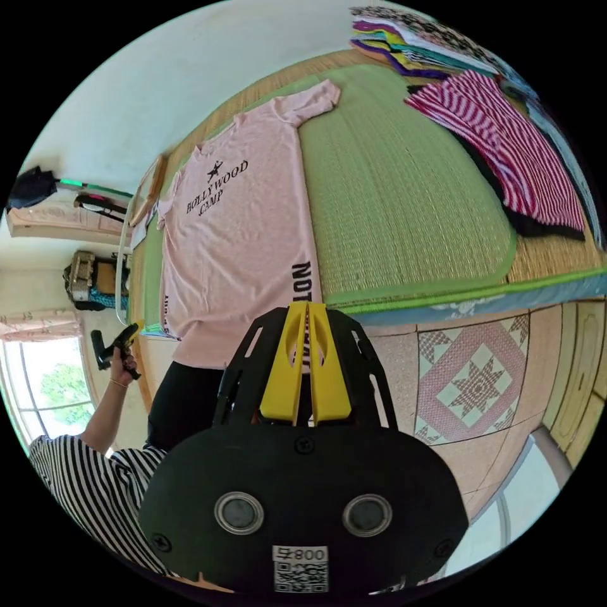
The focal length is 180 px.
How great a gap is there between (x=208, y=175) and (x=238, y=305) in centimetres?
38.3

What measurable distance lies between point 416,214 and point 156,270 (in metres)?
0.69

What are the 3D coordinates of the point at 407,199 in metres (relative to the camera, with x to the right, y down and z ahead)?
(0.122, -0.129, 0.170)

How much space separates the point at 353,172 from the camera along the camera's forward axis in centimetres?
19.9

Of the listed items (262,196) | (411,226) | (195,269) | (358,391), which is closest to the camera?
(358,391)

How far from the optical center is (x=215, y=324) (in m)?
0.29

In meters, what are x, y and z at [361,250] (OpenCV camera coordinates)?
(0.066, -0.067, 0.198)

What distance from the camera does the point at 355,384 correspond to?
0.07 m

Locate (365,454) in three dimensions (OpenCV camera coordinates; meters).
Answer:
(0.018, 0.044, 0.041)

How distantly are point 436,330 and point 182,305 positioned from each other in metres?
0.77

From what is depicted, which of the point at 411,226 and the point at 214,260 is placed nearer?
the point at 411,226

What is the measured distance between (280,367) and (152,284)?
66.2 centimetres

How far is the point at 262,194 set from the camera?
0.27 metres

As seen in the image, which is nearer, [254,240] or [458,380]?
[254,240]

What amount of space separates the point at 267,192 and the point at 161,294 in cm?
42.8

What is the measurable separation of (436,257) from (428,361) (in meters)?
0.54

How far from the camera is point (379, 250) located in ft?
0.61

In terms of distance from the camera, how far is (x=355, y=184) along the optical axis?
0.650 ft

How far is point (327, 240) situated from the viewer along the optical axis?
216mm

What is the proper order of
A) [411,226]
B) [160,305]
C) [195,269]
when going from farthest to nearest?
1. [160,305]
2. [195,269]
3. [411,226]

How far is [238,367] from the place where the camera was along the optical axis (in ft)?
0.24

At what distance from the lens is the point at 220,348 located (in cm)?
26.6

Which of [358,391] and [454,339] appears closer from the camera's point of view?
[358,391]
